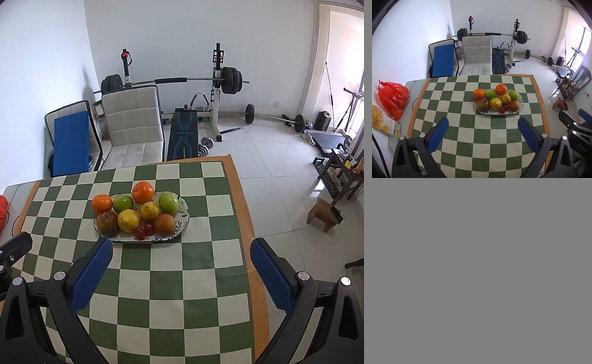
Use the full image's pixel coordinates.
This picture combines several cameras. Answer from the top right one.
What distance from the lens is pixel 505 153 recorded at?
1.022 feet

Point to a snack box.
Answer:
[381,120]

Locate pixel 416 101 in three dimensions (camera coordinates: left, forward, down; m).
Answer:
(0.493, 0.480, 0.062)

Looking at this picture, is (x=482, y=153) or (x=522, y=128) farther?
(x=482, y=153)

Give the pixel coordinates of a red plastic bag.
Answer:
[392,98]

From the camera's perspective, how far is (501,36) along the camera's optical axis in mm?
1746

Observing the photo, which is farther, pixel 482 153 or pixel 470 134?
pixel 470 134

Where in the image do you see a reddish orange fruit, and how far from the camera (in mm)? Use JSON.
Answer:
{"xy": [514, 105], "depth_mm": 394}

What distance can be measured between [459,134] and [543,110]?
51.3 centimetres

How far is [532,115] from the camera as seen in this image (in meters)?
0.415

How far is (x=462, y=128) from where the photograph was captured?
0.389m

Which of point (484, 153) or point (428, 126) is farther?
point (428, 126)

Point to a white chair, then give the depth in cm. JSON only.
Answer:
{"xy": [477, 54], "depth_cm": 108.2}

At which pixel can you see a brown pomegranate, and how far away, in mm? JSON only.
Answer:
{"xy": [483, 105], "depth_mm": 396}

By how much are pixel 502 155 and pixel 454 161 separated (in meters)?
0.232

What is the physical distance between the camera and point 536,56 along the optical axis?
2127 mm

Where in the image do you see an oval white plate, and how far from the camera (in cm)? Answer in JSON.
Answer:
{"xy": [520, 104], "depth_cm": 43.7}

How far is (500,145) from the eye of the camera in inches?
13.26

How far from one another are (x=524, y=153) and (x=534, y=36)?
101.03 inches

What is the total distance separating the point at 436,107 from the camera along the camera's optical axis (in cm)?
45.4

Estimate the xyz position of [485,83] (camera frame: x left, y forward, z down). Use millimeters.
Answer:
(-18, 558, -67)

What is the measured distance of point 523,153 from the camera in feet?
0.986

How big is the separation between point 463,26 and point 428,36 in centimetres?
114.2
